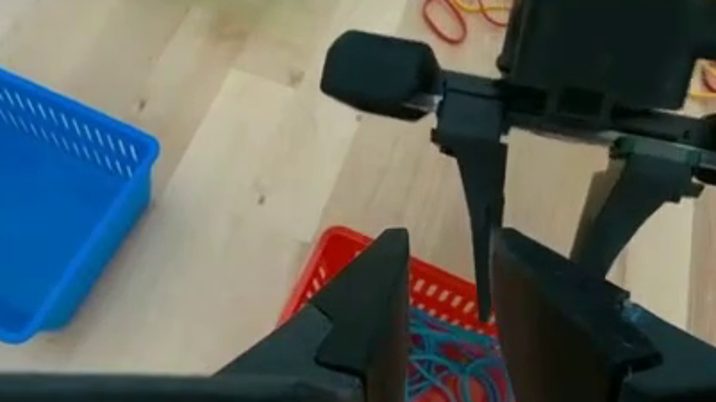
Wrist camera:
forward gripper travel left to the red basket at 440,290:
0.17 m
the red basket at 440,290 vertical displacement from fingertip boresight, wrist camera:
Down 0.11 m
